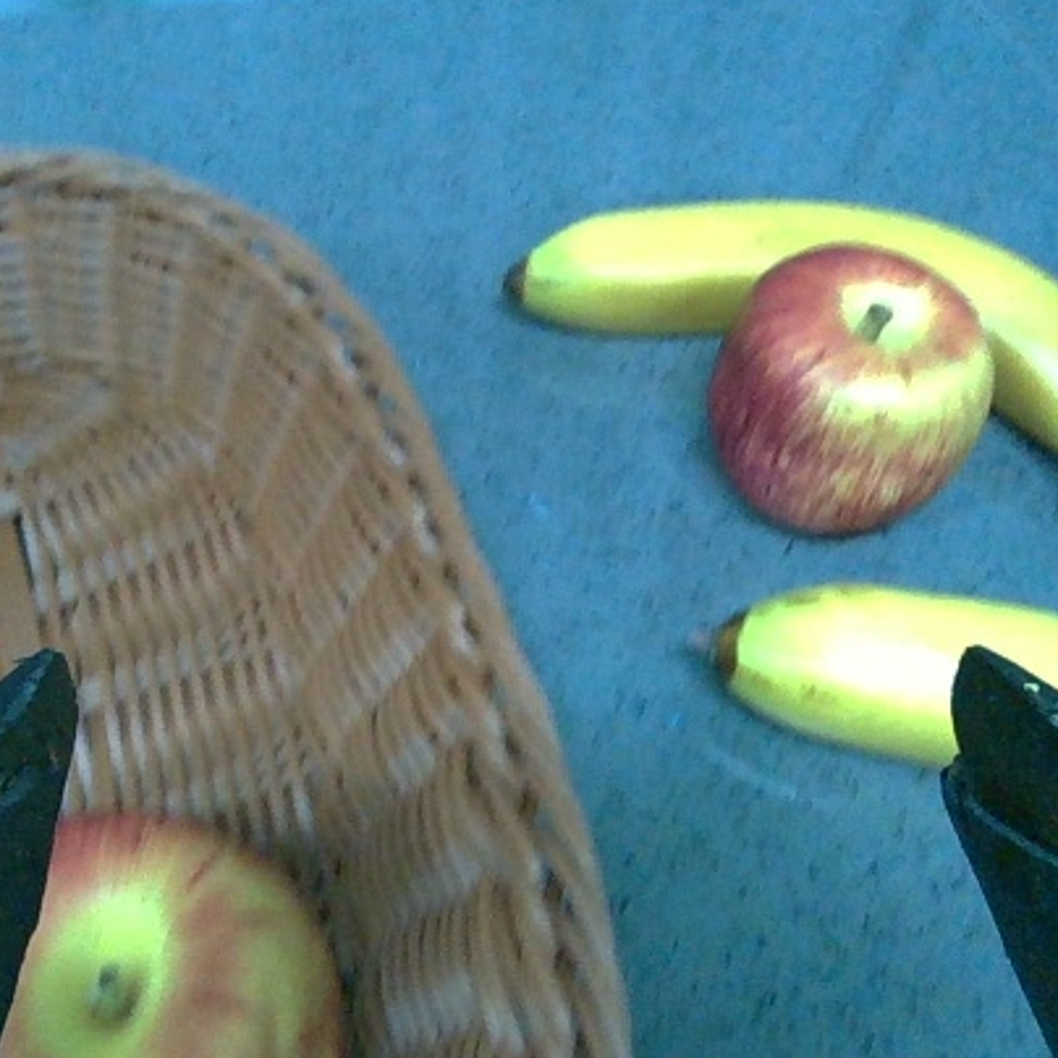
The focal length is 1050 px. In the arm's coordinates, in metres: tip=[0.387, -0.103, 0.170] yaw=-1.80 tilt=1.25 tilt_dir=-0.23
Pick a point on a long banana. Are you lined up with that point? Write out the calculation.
Long banana: pixel (849, 666)
Going straight down, the gripper lands at: (434, 974)
Error right in the picture ≈ 0.093 m
Error up in the picture ≈ 0.067 m
Picture right, in the arm's axes = (cos(yaw), sin(yaw)) = (cos(-1.80), sin(-1.80)) = (-0.227, -0.974)
Picture up, in the arm's axes = (-sin(yaw), cos(yaw)) = (0.974, -0.227)
Move = error right × picture right + error up × picture up = 0.093 × (-0.227, -0.974) + 0.067 × (0.974, -0.227) = (0.044, -0.106) m
Target = tip + move = (0.387, -0.103) + (0.044, -0.106) = (0.431, -0.209) m
Distance to move = √(0.044² + (-0.106)²) = 0.115 m
Lined up (within 0.02 m)? 0.115 ≥ 0.02, so no
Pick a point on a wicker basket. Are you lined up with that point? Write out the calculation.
Wicker basket: pixel (174, 477)
Going straight down, the gripper lands at: (434, 974)
Error right in the picture ≈ -0.068 m
Error up in the picture ≈ 0.128 m
Picture right, in the arm's axes = (cos(yaw), sin(yaw)) = (cos(-1.80), sin(-1.80)) = (-0.227, -0.974)
Picture up, in the arm's axes = (-sin(yaw), cos(yaw)) = (0.974, -0.227)
Move = error right × picture right + error up × picture up = -0.068 × (-0.227, -0.974) + 0.128 × (0.974, -0.227) = (0.140, 0.037) m
Target = tip + move = (0.387, -0.103) + (0.140, 0.037) = (0.527, -0.066) m
Distance to move = √(0.140² + 0.037²) = 0.145 m
Lined up (within 0.02 m)? 0.145 ≥ 0.02, so no
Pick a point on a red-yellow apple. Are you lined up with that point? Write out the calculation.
Red-yellow apple: pixel (849, 399)
Going straight down, the gripper lands at: (434, 974)
Error right in the picture ≈ 0.098 m
Error up in the picture ≈ 0.121 m
Picture right, in the arm's axes = (cos(yaw), sin(yaw)) = (cos(-1.80), sin(-1.80)) = (-0.227, -0.974)
Picture up, in the arm's axes = (-sin(yaw), cos(yaw)) = (0.974, -0.227)
Move = error right × picture right + error up × picture up = 0.098 × (-0.227, -0.974) + 0.121 × (0.974, -0.227) = (0.096, -0.123) m
Target = tip + move = (0.387, -0.103) + (0.096, -0.123) = (0.483, -0.226) m
Distance to move = √(0.096² + (-0.123)²) = 0.156 m
Lined up (within 0.02 m)? 0.156 ≥ 0.02, so no
